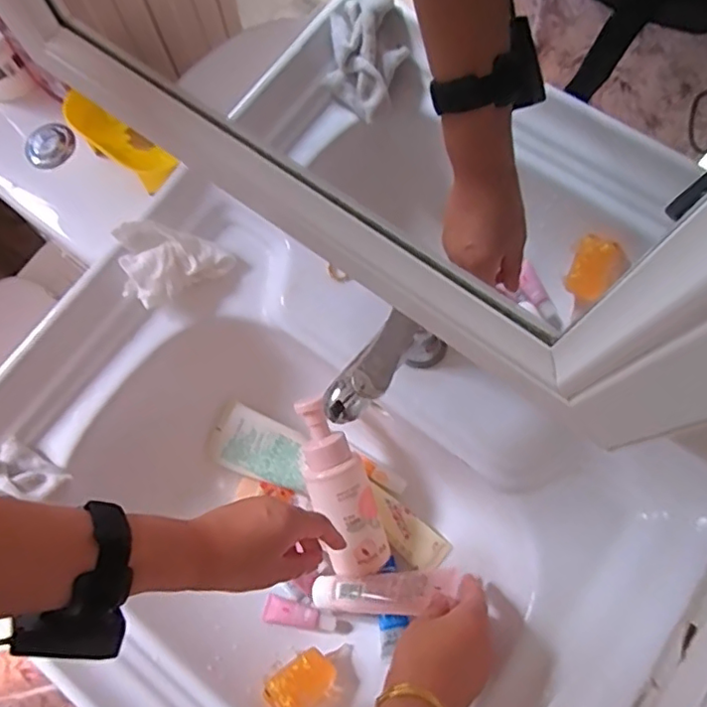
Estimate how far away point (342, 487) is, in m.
0.570
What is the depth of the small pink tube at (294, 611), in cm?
59.4
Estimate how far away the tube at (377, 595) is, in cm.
57.3
